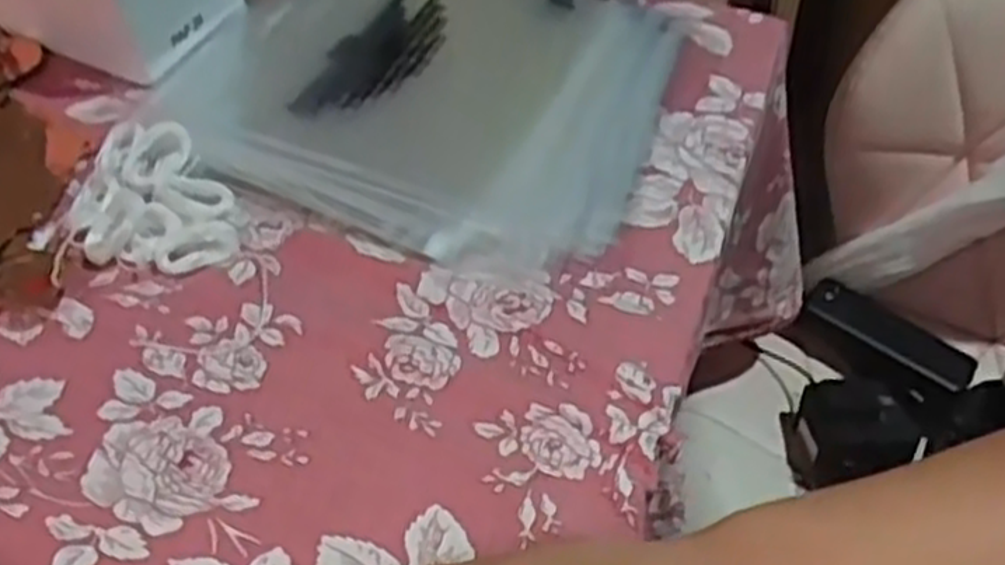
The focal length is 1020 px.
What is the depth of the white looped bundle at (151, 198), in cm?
50.8
